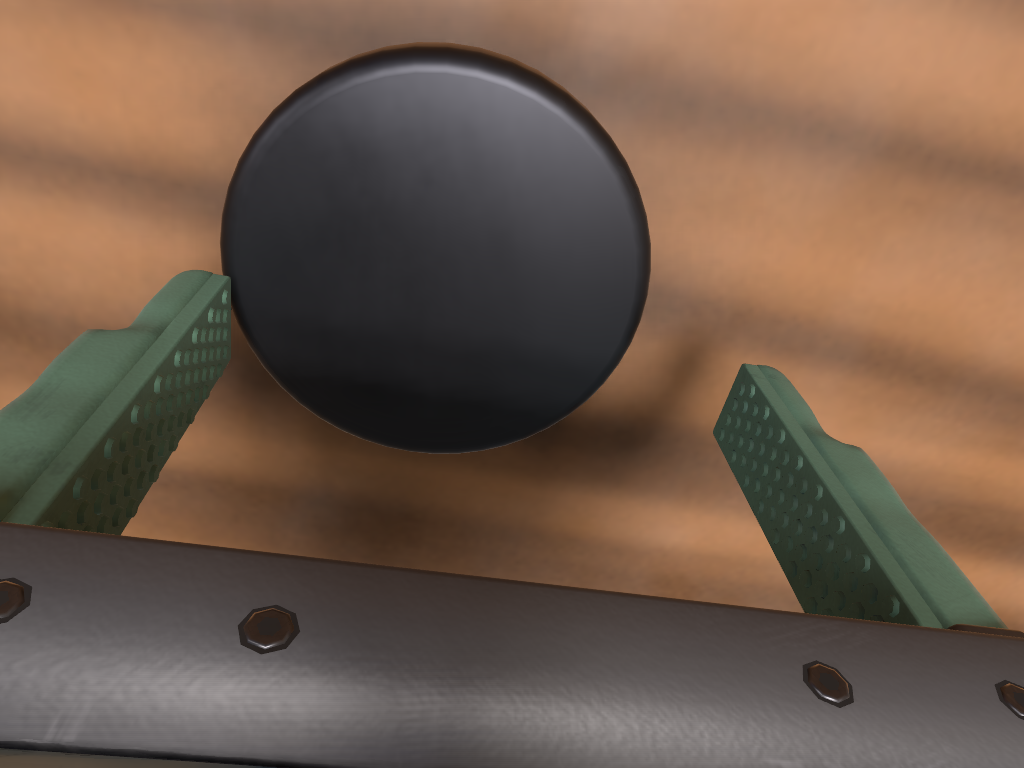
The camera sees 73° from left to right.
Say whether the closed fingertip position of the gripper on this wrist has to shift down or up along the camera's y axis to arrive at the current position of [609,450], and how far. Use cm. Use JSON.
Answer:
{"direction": "down", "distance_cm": 2.6}

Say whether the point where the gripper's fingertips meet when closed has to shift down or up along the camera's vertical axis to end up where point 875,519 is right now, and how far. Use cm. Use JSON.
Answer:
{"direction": "down", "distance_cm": 2.7}

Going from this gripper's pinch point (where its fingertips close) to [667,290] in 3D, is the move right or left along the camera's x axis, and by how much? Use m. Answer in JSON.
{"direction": "right", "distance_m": 0.046}

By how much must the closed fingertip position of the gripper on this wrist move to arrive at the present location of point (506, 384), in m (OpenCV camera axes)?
(0.003, 0.005, 0.003)

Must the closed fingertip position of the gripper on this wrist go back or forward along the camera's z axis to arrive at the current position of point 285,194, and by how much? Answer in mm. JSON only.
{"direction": "back", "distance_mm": 21}

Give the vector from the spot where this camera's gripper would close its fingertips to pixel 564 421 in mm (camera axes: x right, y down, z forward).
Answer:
(20, 16, 52)

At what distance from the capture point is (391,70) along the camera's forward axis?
0.398ft

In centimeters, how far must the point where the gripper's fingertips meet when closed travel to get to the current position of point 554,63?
6.8

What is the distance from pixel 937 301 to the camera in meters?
0.19

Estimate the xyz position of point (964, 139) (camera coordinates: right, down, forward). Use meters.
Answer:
(0.110, -0.059, 0.167)

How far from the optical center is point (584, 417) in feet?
0.67

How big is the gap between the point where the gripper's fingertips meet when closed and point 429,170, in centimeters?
4.3

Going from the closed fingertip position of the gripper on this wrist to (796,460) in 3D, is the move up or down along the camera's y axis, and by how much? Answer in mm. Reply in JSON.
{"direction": "down", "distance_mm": 19}

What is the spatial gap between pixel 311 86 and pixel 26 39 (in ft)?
0.24

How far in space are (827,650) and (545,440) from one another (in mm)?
142

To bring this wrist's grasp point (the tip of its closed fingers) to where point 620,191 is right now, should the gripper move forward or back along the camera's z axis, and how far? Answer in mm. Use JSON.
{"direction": "back", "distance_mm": 18}

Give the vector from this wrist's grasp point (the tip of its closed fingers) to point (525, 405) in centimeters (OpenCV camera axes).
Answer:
(0.8, 1.0, 0.6)

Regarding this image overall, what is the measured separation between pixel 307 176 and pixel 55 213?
80 mm

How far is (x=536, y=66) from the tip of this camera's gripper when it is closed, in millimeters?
67

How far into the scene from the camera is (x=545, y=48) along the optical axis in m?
0.15
